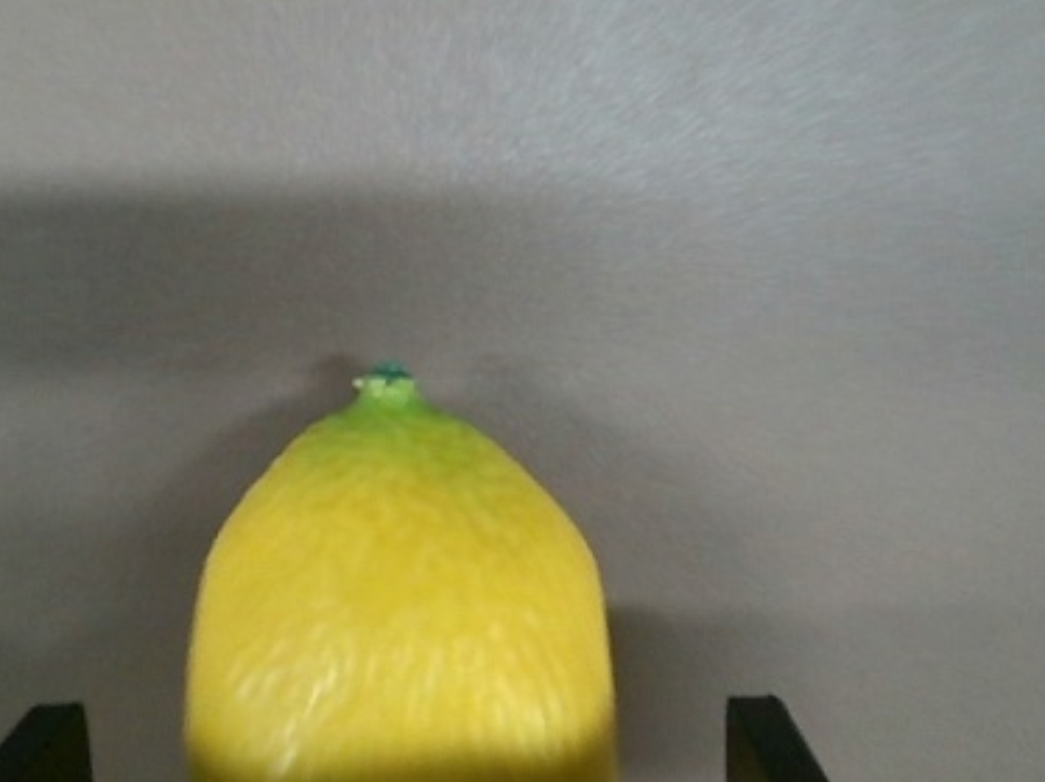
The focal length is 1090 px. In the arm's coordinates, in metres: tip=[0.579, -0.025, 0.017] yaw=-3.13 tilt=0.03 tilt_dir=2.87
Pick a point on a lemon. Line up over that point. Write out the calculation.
Lemon: pixel (398, 705)
Spot straight below the gripper: (410, 713)
Error right in the image ≈ 0.000 m
Error up in the image ≈ 0.020 m
Image right, in the arm's axes = (cos(yaw), sin(yaw)) = (cos(-3.13), sin(-3.13)) = (-1.000, -0.012)
Image up, in the arm's axes = (-sin(yaw), cos(yaw)) = (0.012, -1.000)
Move = error right × image right + error up × image up = 0.000 × (-1.000, -0.012) + 0.020 × (0.012, -1.000) = (0.000, -0.020) m
New position = tip + move = (0.579, -0.025) + (0.000, -0.020) = (0.579, -0.045) m
Length of the move = √(0.000² + (-0.020)²) = 0.02000 m
Lined up before moving (within 0.02 m)? 0.02000 ≥ 0.02, so no
